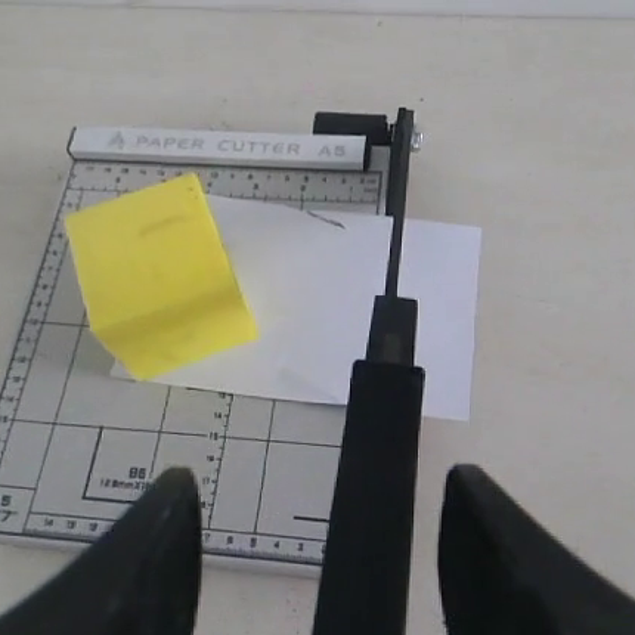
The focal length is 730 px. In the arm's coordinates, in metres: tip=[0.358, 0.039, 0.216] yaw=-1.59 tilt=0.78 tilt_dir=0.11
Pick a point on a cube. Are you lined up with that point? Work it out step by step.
Cube: at (161, 276)
Going straight down, the gripper lands at: (372, 600)
Error right in the picture ~ -0.081 m
Error up in the picture ~ 0.118 m
Picture right, in the arm's axes = (cos(yaw), sin(yaw)) = (cos(-1.59), sin(-1.59)) = (-0.019, -1.000)
Picture up, in the arm's axes = (-sin(yaw), cos(yaw)) = (1.000, -0.019)
Move = error right * picture right + error up * picture up = -0.081 * (-0.019, -1.000) + 0.118 * (1.000, -0.019) = (0.120, 0.079) m
Goal = tip + move = (0.358, 0.039) + (0.120, 0.079) = (0.478, 0.118) m
Length of the move = sqrt(0.120**2 + 0.079**2) = 0.144 m
Lined up (within 0.02 m)? 0.144 >= 0.02, so no
